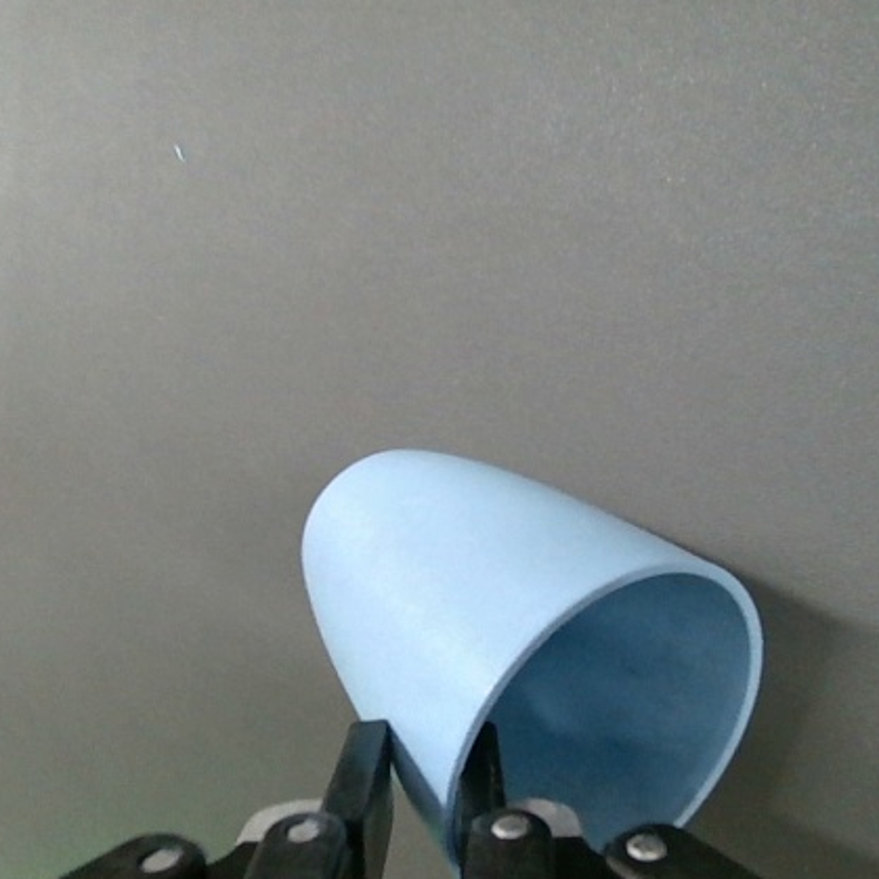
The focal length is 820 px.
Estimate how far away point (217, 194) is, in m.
0.31
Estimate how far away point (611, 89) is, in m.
0.21
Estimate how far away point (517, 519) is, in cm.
16.2
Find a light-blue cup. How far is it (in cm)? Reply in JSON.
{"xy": [479, 594], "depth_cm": 14.6}
